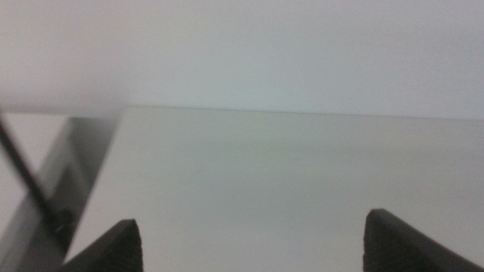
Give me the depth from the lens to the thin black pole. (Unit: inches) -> 18.8 inches
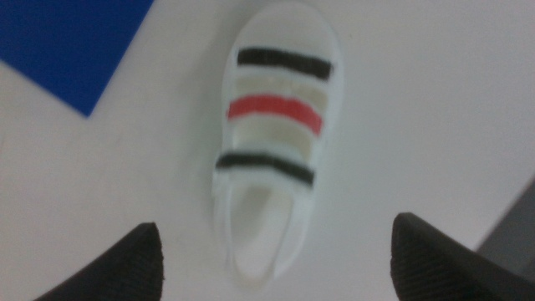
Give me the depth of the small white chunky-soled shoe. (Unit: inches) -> 6.0 inches
